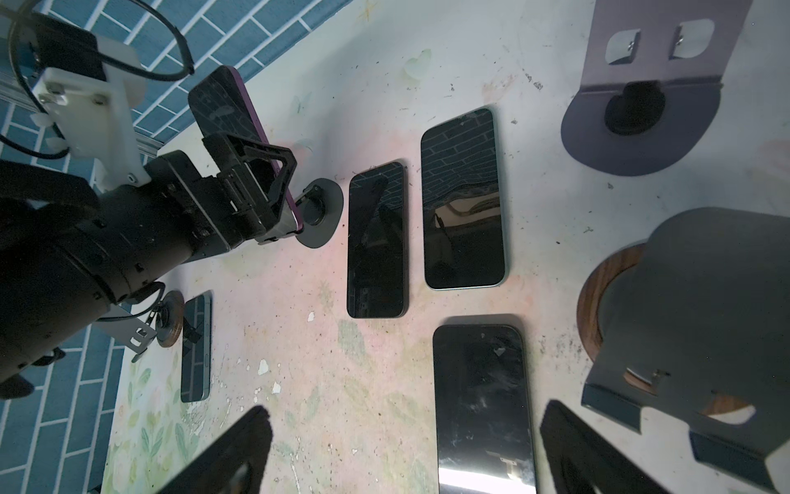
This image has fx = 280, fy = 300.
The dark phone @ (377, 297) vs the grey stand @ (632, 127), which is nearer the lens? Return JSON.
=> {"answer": "grey stand"}
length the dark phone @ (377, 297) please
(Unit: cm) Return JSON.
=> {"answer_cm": 14.9}
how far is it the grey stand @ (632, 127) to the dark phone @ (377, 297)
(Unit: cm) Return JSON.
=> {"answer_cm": 23.6}
